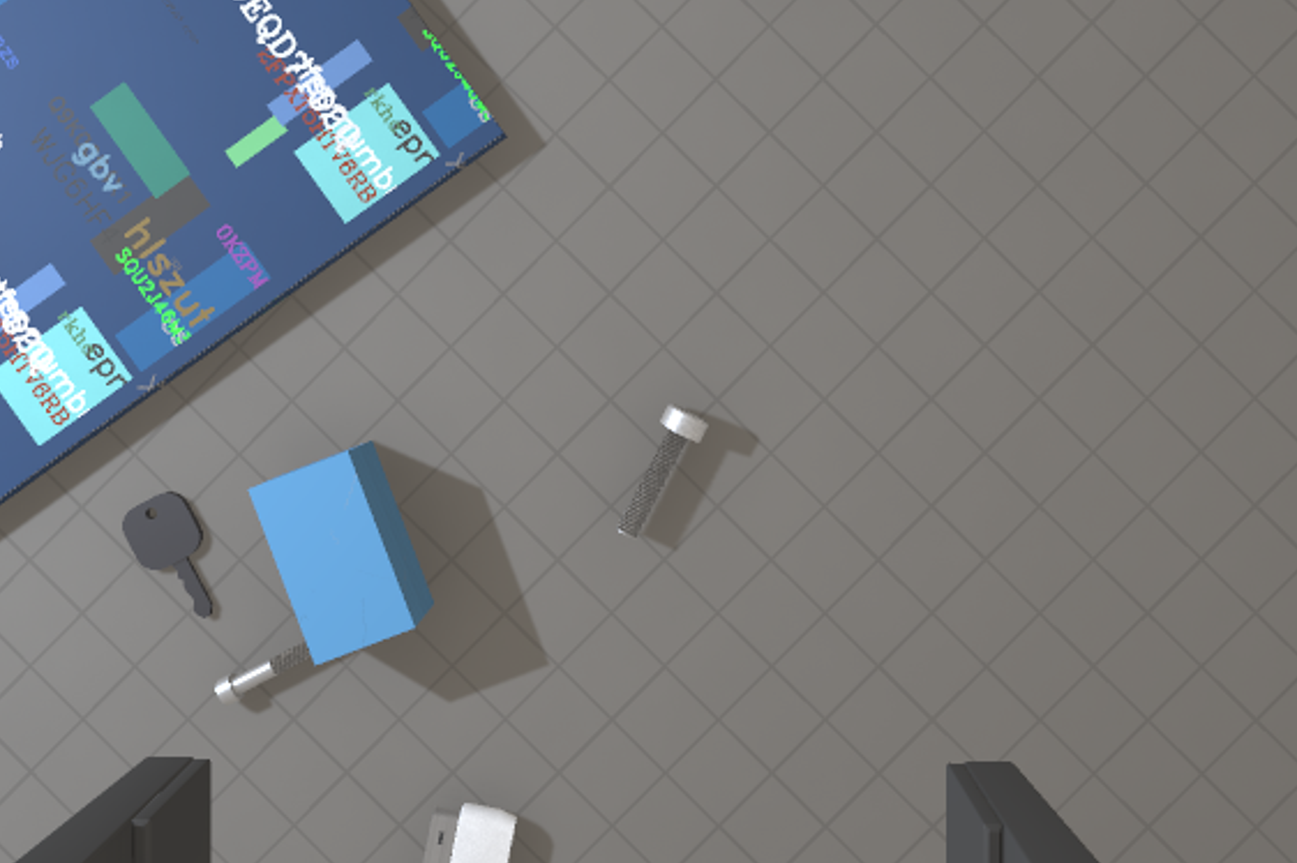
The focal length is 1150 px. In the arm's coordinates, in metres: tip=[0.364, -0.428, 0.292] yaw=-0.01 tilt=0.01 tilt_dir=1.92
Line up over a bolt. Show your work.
Bolt: pixel (661, 464)
Where the gripper would land: (639, 480)
Gap right in the image ≈ 0.008 m
Gap up in the image ≈ 0.006 m
Image right, in the arm's axes = (cos(yaw), sin(yaw)) = (cos(-0.01), sin(-0.01)) = (1.000, -0.010)
Image up, in the arm's axes = (-sin(yaw), cos(yaw)) = (0.010, 1.000)
Move = gap right · image right + gap up · image up = 0.008 · (1.000, -0.010) + 0.006 · (0.010, 1.000) = (0.008, 0.006) m
Target = tip + move = (0.364, -0.428) + (0.008, 0.006) = (0.372, -0.422) m
Length of the move = √(0.008² + 0.006²) = 0.010 m
Lined up to begin with (within 0.02 m)? 0.010 < 0.02, so yes
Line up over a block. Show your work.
Block: pixel (342, 552)
Where the gripper would land: (639, 480)
Gap right in the image ≈ -0.094 m
Gap up in the image ≈ -0.019 m
Image right, in the arm's axes = (cos(yaw), sin(yaw)) = (cos(-0.01), sin(-0.01)) = (1.000, -0.010)
Image up, in the arm's axes = (-sin(yaw), cos(yaw)) = (0.010, 1.000)
Move = gap right · image right + gap up · image up = -0.094 · (1.000, -0.010) + (-0.019) · (0.010, 1.000) = (-0.094, -0.018) m
Target = tip + move = (0.364, -0.428) + (-0.094, -0.018) = (0.270, -0.446) m
Length of the move = √((-0.094)² + (-0.018)²) = 0.096 m
Lined up to begin with (within 0.02 m)? 0.096 ≥ 0.02, so no
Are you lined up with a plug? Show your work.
Plug: pixel (469, 836)
Where the gripper would land: (639, 480)
Gap right in the image ≈ -0.057 m
Gap up in the image ≈ -0.119 m
Image right, in the arm's axes = (cos(yaw), sin(yaw)) = (cos(-0.01), sin(-0.01)) = (1.000, -0.010)
Image up, in the arm's axes = (-sin(yaw), cos(yaw)) = (0.010, 1.000)
Move = gap right · image right + gap up · image up = -0.057 · (1.000, -0.010) + (-0.119) · (0.010, 1.000) = (-0.058, -0.118) m
Target = tip + move = (0.364, -0.428) + (-0.058, -0.118) = (0.306, -0.546) m
Length of the move = √((-0.058)² + (-0.118)²) = 0.131 m
Lined up (within 0.02 m)? 0.131 ≥ 0.02, so no
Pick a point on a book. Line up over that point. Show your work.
Book: pixel (148, 130)
Where the gripper would land: (639, 480)
Gap right in the image ≈ -0.165 m
Gap up in the image ≈ 0.119 m
Image right, in the arm's axes = (cos(yaw), sin(yaw)) = (cos(-0.01), sin(-0.01)) = (1.000, -0.010)
Image up, in the arm's axes = (-sin(yaw), cos(yaw)) = (0.010, 1.000)
Move = gap right · image right + gap up · image up = -0.165 · (1.000, -0.010) + 0.119 · (0.010, 1.000) = (-0.164, 0.121) m
Target = tip + move = (0.364, -0.428) + (-0.164, 0.121) = (0.200, -0.307) m
Length of the move = √((-0.164)² + 0.121²) = 0.204 m
Lined up to begin with (within 0.02 m)? 0.204 ≥ 0.02, so no
